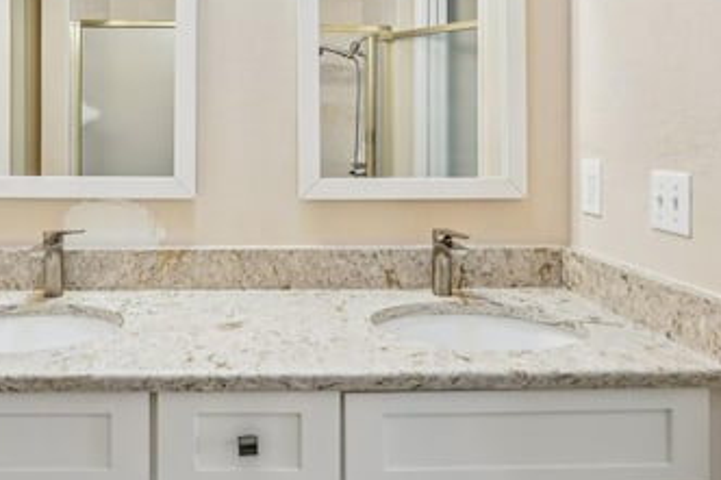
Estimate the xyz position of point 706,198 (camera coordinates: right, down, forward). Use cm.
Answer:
(58, -8, 124)

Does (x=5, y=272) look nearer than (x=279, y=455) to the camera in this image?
No

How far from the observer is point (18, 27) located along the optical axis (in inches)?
59.9

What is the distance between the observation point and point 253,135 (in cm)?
165

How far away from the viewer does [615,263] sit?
5.07 ft

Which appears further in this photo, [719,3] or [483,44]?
[483,44]

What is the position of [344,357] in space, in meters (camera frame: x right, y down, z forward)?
(-0.03, 0.20, 1.21)

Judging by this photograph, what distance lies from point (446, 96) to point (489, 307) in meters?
0.51

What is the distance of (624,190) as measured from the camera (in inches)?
59.6

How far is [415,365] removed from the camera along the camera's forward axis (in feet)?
3.87

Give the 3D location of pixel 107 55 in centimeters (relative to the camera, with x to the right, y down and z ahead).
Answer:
(-61, -45, 155)

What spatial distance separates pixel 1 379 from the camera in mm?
1058

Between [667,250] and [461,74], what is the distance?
0.62 metres

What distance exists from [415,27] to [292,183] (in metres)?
0.49

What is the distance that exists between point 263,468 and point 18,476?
15.5 inches

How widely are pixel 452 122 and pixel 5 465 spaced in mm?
1199

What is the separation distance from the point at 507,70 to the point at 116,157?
99 centimetres

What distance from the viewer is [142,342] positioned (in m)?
1.25

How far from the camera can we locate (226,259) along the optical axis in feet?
5.45

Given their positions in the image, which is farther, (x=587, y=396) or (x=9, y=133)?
(x=9, y=133)

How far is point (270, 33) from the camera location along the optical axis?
1623 mm
